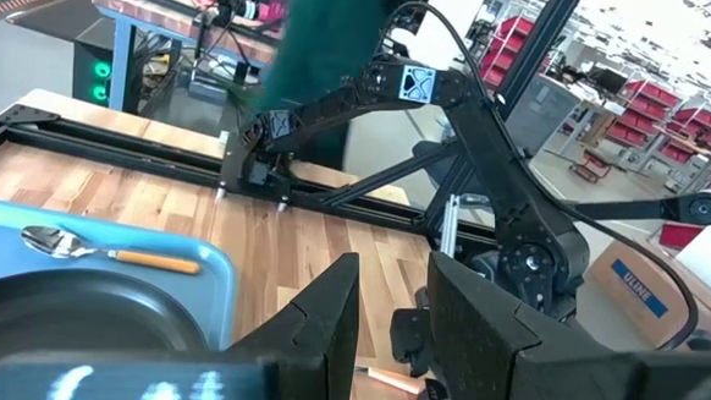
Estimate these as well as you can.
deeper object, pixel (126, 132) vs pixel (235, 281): Pixel (126, 132).
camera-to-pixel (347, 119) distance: 21.7 in.
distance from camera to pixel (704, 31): 164.0 in.
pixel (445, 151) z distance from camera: 28.5 in.
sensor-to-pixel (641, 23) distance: 169.9 in.
